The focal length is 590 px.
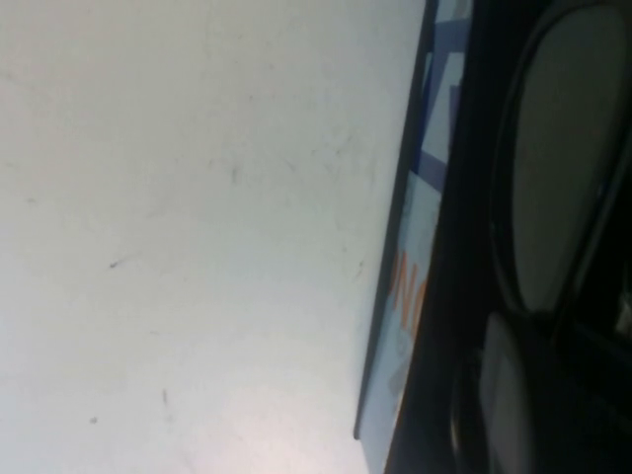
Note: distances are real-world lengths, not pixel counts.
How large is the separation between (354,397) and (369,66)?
0.10 metres

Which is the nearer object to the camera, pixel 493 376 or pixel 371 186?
pixel 493 376

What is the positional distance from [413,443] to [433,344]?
28 mm

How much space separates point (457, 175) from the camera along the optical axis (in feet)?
0.45

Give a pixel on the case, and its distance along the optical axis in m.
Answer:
(419, 247), 0.154 m

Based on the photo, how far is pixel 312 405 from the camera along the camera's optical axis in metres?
0.20

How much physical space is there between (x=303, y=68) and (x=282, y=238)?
49 millimetres

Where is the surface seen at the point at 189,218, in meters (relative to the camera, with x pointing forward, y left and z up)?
(0.175, 0.035, 0.007)

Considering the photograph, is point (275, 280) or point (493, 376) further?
point (275, 280)

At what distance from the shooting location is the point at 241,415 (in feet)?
0.64

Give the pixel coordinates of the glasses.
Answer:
(563, 169)

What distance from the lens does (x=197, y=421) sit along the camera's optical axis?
7.66 inches

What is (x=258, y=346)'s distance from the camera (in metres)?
0.19

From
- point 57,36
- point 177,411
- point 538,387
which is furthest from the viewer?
point 177,411

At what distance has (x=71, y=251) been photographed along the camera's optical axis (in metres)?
0.18

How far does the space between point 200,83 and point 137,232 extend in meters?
0.05

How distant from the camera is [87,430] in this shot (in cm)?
19.3

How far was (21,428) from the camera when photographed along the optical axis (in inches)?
7.52

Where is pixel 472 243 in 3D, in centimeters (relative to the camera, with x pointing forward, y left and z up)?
(14.0, -3.9, 0.0)
